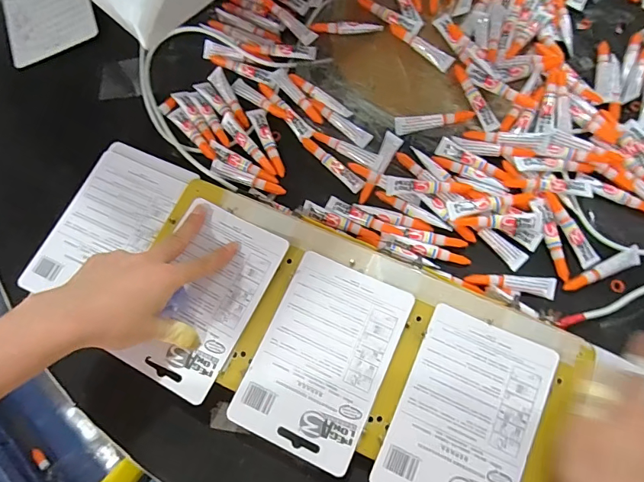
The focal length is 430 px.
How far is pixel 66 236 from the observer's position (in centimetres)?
45.2

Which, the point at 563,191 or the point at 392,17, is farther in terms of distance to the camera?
the point at 392,17

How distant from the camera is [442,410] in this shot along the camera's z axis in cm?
36.8

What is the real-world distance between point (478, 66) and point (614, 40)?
19.0 cm

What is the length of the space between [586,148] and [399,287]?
260mm

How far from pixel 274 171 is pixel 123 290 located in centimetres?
21.6

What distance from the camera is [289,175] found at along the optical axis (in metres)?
0.479

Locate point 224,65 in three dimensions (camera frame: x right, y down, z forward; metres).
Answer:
(-0.119, -0.213, 0.524)

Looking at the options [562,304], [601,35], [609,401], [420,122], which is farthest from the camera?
[601,35]

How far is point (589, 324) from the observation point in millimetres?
425

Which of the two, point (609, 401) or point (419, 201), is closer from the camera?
point (609, 401)

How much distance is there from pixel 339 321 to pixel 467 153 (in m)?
0.238

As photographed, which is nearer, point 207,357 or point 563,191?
point 207,357

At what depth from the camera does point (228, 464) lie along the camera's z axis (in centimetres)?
39.8

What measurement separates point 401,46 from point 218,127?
240 mm

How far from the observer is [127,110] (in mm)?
517

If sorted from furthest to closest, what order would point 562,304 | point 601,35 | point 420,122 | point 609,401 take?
point 601,35 > point 420,122 > point 562,304 > point 609,401

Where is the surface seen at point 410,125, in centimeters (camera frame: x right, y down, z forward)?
(10.1, -13.1, 48.7)

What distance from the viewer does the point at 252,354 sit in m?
0.389

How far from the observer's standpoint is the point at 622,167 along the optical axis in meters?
0.466

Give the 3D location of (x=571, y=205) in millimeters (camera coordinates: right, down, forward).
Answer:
(263, -37, 454)

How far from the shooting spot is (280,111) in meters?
0.497

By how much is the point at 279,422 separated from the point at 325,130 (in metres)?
0.313
